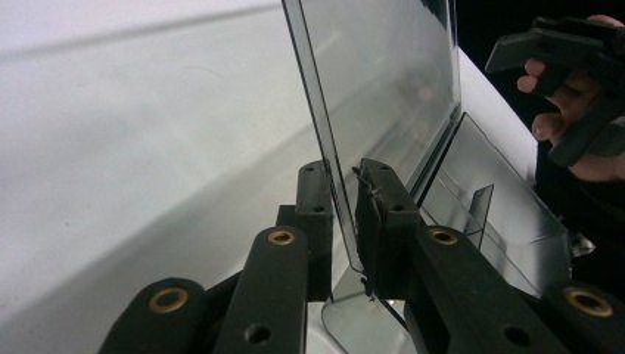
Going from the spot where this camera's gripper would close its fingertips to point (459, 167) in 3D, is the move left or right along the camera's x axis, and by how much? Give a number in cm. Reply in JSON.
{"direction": "right", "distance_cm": 10.8}

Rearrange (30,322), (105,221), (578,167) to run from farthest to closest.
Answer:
(578,167)
(105,221)
(30,322)

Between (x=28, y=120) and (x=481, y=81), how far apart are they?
1.590 feet

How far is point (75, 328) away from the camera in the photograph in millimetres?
97

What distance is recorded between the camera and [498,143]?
374mm

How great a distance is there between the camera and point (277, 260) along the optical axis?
0.063 m

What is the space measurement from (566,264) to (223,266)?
226 millimetres

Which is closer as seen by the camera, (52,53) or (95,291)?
(95,291)

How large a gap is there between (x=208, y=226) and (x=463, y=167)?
20.5 centimetres

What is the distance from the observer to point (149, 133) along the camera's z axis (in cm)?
13.9

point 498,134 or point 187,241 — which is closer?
point 187,241

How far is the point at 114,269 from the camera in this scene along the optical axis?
10.9cm

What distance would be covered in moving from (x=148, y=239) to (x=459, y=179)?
0.231 m

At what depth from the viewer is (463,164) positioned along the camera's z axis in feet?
0.832

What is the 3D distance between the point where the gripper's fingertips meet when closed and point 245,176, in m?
0.061

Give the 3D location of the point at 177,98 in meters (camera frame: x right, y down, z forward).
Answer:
(-0.066, -0.039, 0.155)

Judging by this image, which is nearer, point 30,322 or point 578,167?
point 30,322

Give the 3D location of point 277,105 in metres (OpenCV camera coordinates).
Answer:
(-0.021, -0.043, 0.193)

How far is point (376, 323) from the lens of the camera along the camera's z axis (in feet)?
0.520

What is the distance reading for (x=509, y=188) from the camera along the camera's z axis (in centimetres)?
24.6

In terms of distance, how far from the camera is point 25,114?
11.6 cm

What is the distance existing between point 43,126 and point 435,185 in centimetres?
23.1

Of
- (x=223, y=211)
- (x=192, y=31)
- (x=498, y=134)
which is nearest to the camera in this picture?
(x=223, y=211)

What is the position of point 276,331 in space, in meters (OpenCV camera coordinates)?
(-0.005, 0.022, 0.046)

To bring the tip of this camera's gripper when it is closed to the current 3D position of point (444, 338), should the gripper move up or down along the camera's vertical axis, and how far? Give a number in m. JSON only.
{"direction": "down", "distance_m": 0.023}

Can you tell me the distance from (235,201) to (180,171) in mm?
27

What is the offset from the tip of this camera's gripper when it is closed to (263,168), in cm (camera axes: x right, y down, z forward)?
(-3.5, -1.2, 5.1)
